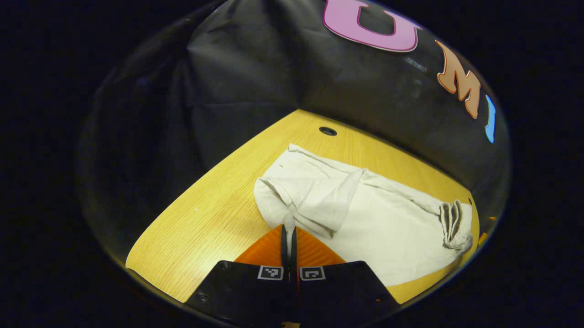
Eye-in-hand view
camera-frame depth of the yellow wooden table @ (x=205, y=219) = 15.0 cm
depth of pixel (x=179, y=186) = 50.2 cm
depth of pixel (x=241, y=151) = 27.0 cm
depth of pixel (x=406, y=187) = 24.8 cm
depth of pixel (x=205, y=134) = 54.7 cm
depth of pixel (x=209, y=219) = 15.1 cm
